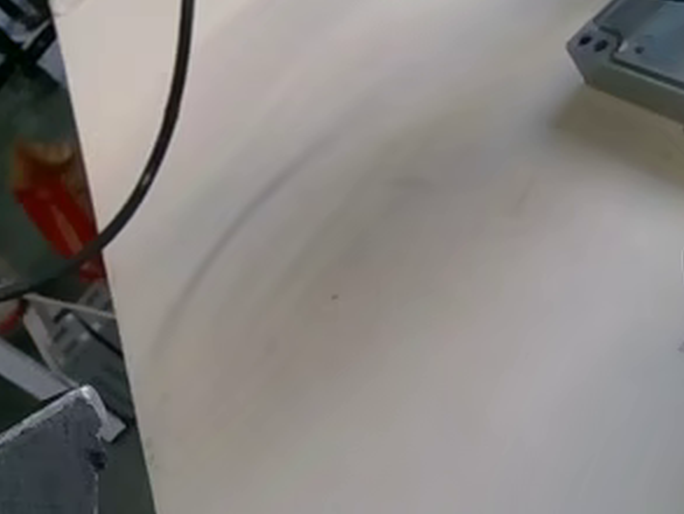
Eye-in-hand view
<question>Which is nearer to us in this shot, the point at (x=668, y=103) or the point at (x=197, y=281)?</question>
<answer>point at (x=668, y=103)</answer>
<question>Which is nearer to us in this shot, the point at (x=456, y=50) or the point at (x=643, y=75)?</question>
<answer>point at (x=643, y=75)</answer>
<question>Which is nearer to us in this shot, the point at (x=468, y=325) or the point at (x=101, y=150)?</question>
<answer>point at (x=468, y=325)</answer>
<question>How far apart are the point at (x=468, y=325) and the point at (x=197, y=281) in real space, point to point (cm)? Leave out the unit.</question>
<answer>10.7</answer>
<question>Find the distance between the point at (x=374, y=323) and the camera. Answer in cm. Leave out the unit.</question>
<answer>25.2</answer>
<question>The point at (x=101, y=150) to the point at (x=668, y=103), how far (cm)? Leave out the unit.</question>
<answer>24.1</answer>
